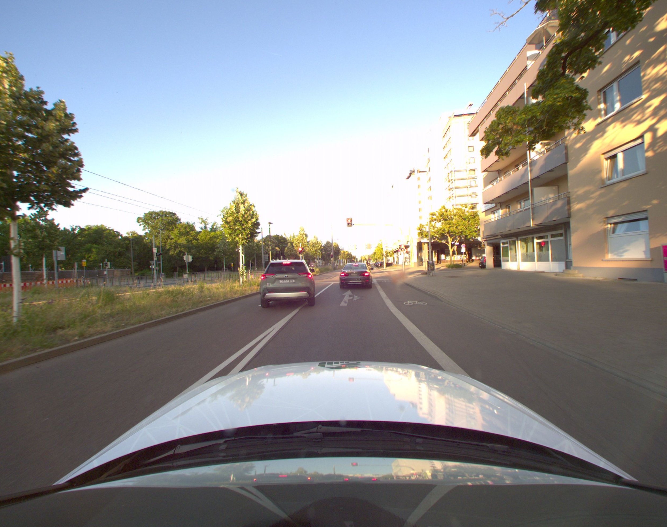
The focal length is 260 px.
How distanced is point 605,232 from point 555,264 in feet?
19.8

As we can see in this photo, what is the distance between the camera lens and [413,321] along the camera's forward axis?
631 centimetres

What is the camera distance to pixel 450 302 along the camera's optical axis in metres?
8.83

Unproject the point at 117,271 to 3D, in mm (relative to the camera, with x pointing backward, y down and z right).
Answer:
(-43576, 1302, -36118)

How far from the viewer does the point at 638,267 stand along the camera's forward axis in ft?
32.5

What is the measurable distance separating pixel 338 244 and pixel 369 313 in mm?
65376

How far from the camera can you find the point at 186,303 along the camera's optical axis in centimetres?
883

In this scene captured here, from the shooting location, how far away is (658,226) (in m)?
9.13

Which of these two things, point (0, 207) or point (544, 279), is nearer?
point (0, 207)

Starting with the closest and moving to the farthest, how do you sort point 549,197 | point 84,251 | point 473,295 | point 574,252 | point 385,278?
point 473,295 → point 574,252 → point 549,197 → point 385,278 → point 84,251

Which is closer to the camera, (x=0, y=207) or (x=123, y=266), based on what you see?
(x=0, y=207)

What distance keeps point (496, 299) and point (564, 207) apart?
29.6 ft

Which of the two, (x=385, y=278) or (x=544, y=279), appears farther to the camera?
(x=385, y=278)

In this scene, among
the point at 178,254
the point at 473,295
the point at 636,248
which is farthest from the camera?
the point at 178,254

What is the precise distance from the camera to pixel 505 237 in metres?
22.4

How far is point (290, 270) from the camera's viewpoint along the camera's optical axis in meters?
9.30

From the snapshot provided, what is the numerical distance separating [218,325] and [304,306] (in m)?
2.89

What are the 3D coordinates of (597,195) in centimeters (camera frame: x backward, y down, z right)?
(-1149, -302, 1182)

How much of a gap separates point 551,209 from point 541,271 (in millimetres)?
4590

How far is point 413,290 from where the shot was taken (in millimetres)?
12969

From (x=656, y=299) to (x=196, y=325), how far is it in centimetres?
1156

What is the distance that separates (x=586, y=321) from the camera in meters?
5.30

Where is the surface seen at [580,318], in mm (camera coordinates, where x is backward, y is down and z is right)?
(-5601, 1174, 5383)
